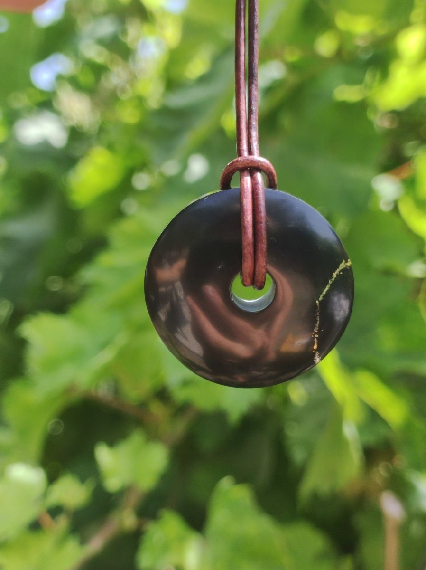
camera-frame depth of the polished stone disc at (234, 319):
14.0 cm
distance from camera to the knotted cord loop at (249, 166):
14.1 cm
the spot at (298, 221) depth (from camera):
13.7 cm
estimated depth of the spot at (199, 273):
13.7 cm
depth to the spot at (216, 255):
13.7 cm
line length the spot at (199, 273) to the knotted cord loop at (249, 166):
2.3 cm
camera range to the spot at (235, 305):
14.0 cm
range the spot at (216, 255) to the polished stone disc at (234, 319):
1.3 cm
